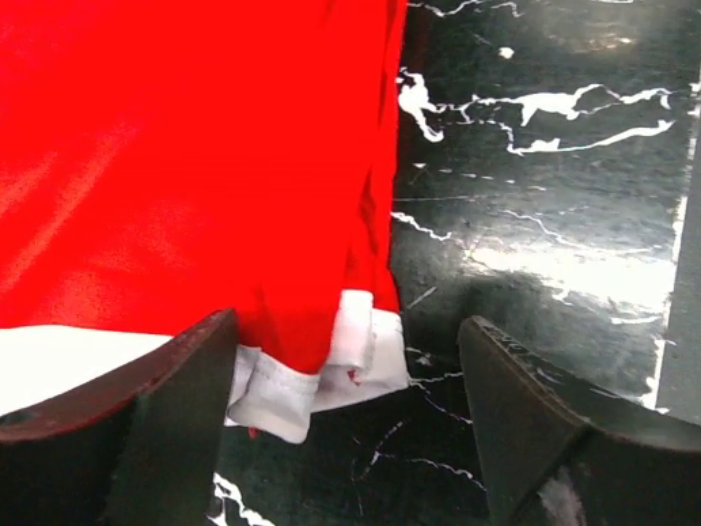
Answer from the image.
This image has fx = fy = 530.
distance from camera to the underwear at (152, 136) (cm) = 16.0
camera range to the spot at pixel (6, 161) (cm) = 16.8
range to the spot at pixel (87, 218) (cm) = 16.1
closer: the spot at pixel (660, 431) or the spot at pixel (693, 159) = spot at pixel (660, 431)
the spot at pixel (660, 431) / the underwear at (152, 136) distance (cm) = 14.8
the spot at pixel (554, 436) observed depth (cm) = 8.0
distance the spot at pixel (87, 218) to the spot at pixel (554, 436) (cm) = 14.3
